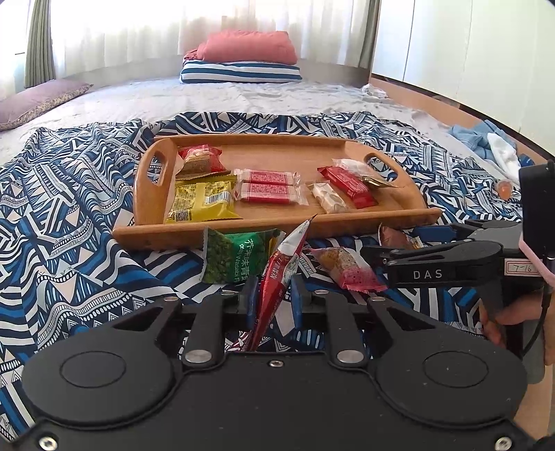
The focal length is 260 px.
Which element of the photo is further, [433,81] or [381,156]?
[433,81]

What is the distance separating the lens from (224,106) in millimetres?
703

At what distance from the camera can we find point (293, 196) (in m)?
0.296

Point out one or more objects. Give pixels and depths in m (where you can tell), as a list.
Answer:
- pink packet (347, 269): 0.200 m
- green wasabi pea packet (236, 258): 0.192 m
- wooden tray (292, 223)
- long red snack packet (283, 267): 0.154 m

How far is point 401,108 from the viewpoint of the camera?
1.077m

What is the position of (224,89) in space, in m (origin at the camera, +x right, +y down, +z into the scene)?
(-0.212, -0.527, 0.947)

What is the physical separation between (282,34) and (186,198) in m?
1.440

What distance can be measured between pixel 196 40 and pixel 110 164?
1.445 metres

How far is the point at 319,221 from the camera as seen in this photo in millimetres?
246

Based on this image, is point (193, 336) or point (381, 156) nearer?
point (193, 336)

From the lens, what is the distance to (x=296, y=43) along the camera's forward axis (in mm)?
1437

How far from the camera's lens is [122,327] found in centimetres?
7.1

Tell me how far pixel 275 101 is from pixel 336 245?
0.726 metres

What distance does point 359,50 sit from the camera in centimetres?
154.0

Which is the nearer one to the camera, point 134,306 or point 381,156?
point 134,306

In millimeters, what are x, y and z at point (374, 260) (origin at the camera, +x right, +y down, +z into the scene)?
(81, 34, 202)

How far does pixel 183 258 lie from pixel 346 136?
1.574 ft

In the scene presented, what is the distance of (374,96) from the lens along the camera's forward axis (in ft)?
4.105
